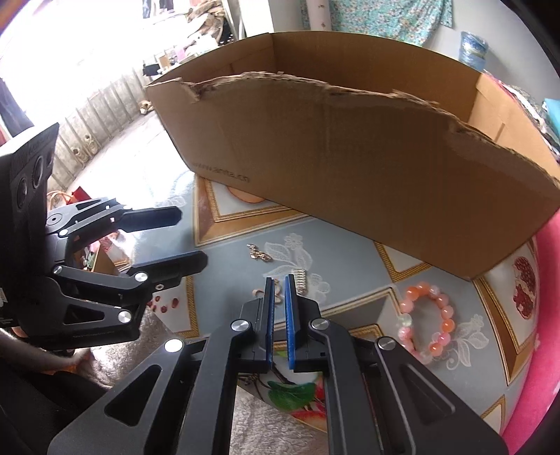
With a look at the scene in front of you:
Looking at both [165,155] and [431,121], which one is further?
[165,155]

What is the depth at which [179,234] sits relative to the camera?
178 mm

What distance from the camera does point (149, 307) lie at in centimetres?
15.1

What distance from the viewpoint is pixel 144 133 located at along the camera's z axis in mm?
1376

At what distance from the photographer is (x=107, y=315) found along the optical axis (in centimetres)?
7.3

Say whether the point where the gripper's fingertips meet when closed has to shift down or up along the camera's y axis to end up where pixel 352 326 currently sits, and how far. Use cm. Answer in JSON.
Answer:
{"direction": "down", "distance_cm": 2.3}

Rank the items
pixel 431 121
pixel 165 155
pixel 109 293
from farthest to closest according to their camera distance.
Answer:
pixel 165 155 > pixel 109 293 > pixel 431 121

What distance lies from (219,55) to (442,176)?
24.1 cm

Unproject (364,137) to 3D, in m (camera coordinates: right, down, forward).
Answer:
(0.039, -0.042, 0.085)

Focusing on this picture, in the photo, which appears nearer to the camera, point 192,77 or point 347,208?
point 347,208

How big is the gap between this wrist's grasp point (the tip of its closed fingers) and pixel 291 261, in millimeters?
27

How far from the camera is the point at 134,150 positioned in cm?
125.5

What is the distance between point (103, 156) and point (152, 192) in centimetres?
197.0

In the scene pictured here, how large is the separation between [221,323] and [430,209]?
146 millimetres

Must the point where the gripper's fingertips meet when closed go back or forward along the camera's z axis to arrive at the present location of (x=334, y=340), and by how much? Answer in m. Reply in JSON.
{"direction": "back", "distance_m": 0.060}

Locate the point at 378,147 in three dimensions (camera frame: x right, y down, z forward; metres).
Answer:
(0.046, -0.038, 0.085)

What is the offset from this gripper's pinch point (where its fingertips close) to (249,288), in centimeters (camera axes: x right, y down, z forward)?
(-2.1, 0.3, 1.5)

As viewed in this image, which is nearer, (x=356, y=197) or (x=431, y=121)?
(x=431, y=121)

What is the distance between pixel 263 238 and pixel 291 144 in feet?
0.249

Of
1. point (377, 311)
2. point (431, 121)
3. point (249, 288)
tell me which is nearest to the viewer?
point (431, 121)

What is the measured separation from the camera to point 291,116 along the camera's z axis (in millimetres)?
96

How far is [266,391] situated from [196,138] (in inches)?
7.49

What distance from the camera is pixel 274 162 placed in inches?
5.29

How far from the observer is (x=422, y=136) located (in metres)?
0.066

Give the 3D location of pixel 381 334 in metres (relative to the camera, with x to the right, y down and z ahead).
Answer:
(0.066, 0.065, 0.113)

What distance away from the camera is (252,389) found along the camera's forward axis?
10.7cm

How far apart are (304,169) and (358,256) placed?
0.071 meters
